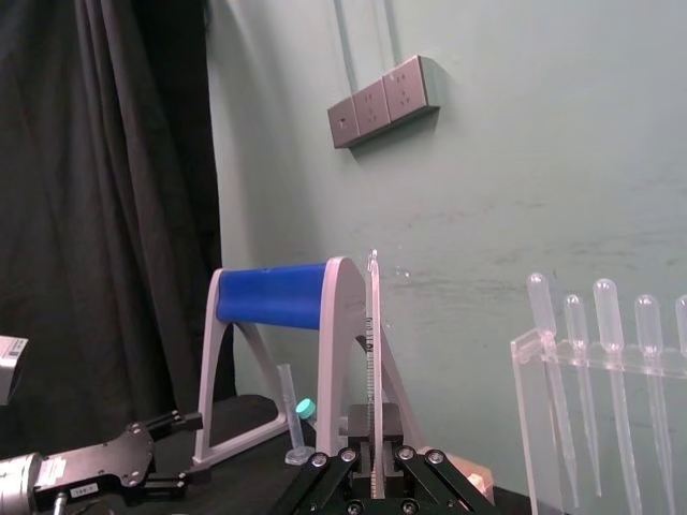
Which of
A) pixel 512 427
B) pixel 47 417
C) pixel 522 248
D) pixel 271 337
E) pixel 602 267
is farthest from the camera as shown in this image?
pixel 271 337

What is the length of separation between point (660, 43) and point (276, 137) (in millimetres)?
872

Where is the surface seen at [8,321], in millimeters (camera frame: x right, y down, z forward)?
(-847, 142, 1045)

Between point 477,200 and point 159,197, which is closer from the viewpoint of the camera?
point 477,200

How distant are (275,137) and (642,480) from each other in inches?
41.45

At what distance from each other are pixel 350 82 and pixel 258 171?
0.47m

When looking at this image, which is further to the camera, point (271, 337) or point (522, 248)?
point (271, 337)

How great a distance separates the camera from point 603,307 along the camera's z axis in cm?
29.9

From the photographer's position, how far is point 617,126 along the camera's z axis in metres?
0.54

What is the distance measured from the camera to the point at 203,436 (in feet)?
1.95

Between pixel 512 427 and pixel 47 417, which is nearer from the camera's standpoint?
pixel 512 427

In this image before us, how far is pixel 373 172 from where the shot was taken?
0.90 metres

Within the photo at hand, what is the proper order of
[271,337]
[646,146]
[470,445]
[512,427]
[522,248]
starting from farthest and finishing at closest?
[271,337], [470,445], [512,427], [522,248], [646,146]

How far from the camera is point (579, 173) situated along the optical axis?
587 millimetres

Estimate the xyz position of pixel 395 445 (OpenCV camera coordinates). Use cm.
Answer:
(1.7, 6.4, 14.8)

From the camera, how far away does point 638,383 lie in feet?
1.85

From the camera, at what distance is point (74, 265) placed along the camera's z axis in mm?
1094

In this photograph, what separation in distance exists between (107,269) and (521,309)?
0.99 meters

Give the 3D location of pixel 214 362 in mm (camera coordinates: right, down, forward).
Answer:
(-195, 143, 616)

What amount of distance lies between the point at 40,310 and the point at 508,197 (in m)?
1.14

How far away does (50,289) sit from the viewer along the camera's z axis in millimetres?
1081

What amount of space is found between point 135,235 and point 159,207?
0.11m

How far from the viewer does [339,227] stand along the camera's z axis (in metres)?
1.01
